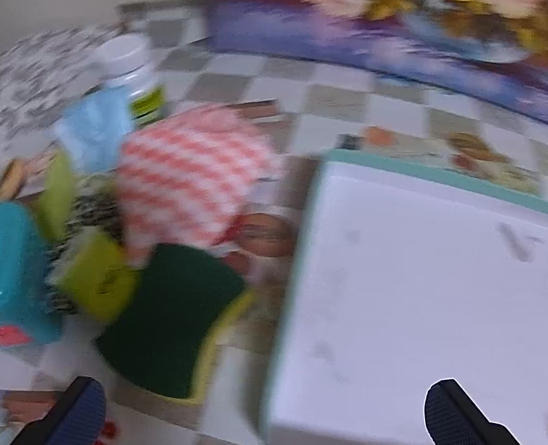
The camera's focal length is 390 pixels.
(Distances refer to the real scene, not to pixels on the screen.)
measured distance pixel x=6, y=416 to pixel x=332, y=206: 30.4 cm
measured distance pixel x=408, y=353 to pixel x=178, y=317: 15.2 cm
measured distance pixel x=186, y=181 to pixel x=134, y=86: 12.9 cm
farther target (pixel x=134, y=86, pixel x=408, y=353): Pixel x=134, y=86
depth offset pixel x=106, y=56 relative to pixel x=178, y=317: 6.6 cm
